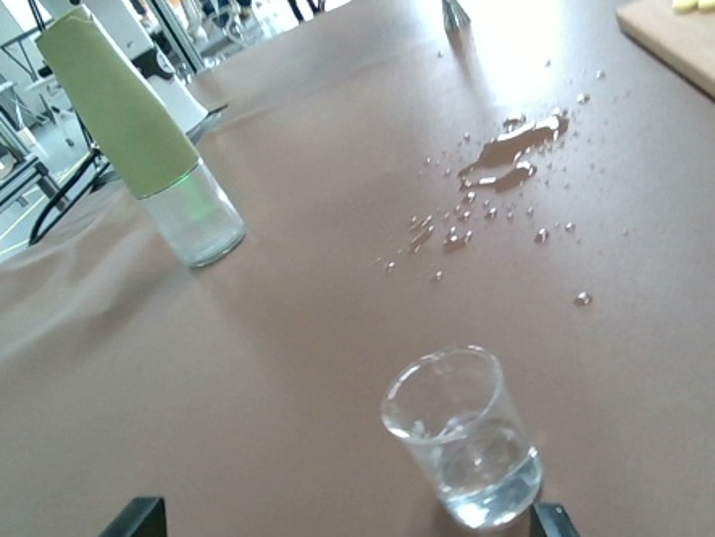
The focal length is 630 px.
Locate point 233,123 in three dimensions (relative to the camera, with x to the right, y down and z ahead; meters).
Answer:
(-0.204, -0.240, 1.055)

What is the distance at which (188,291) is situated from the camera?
1.894 feet

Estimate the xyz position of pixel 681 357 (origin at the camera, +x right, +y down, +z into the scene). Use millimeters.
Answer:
(146, 40, 270)

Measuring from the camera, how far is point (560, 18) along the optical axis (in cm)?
72.9

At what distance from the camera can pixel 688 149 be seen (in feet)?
1.30

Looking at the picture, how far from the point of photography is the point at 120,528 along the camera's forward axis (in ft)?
0.43

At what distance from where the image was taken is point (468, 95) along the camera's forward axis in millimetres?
659

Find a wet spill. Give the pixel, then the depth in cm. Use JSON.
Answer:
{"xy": [512, 149], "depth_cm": 51.4}

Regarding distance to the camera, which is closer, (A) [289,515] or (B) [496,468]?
(B) [496,468]

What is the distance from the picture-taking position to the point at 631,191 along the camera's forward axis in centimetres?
39.0

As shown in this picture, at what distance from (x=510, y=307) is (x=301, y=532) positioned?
165mm

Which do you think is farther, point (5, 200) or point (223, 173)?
point (5, 200)

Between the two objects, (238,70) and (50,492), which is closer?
(50,492)

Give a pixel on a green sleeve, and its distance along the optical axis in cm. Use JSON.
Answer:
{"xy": [141, 139], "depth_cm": 54.9}

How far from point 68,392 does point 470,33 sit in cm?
66.5

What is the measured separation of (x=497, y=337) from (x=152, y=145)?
0.36m

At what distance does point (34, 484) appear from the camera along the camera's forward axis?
1.412 ft

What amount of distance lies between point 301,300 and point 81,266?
1.389 ft

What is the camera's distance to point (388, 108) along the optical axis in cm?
74.4

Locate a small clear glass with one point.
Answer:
(462, 437)
